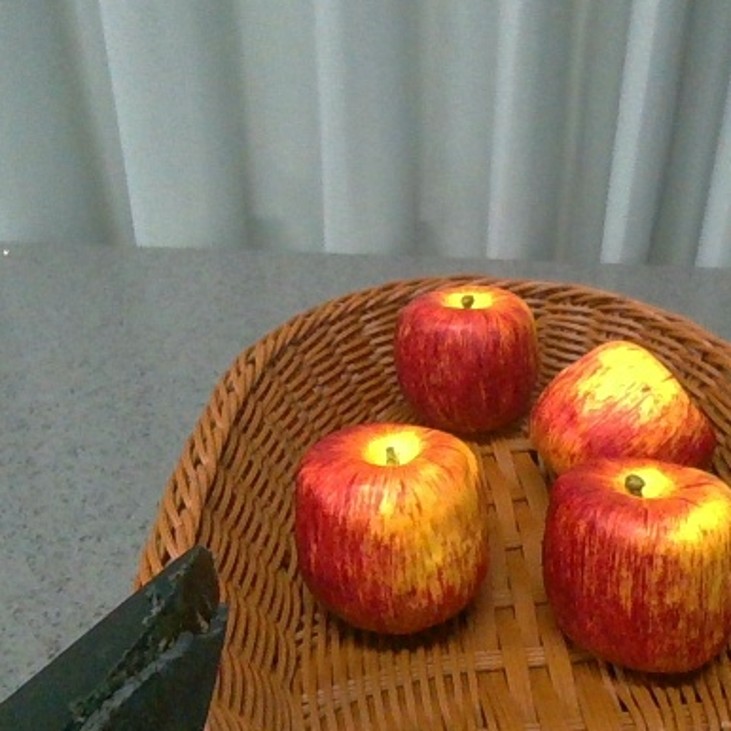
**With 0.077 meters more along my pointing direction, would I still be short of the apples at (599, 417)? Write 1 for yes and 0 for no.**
1

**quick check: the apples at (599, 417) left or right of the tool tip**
right

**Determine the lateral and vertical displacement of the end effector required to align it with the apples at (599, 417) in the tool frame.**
right by 0.047 meters, down by 0.086 meters

